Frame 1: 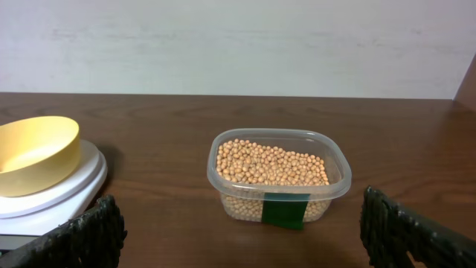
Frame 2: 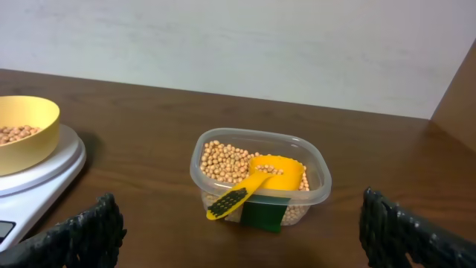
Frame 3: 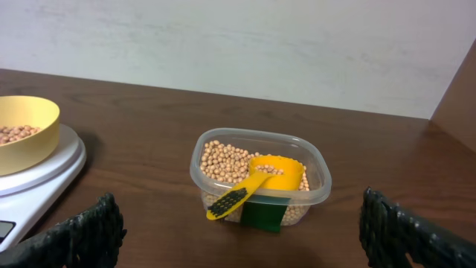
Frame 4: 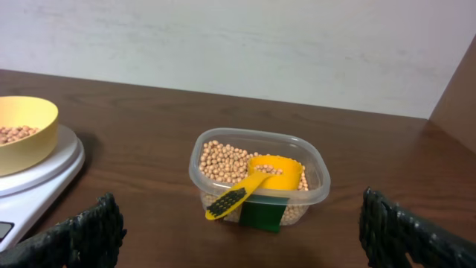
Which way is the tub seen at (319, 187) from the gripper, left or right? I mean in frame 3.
right
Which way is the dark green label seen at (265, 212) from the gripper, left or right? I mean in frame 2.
right
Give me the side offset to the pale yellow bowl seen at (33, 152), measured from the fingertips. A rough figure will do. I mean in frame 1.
left 11 inches
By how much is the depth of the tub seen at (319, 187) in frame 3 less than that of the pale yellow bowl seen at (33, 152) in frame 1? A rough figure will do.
2 inches
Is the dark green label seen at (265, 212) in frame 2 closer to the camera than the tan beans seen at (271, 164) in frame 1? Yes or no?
yes
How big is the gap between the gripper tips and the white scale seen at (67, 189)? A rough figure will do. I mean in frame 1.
around 11 inches
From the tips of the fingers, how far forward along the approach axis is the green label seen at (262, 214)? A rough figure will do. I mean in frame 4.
around 5 inches
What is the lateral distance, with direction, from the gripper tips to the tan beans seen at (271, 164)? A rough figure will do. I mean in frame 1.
right 2 inches
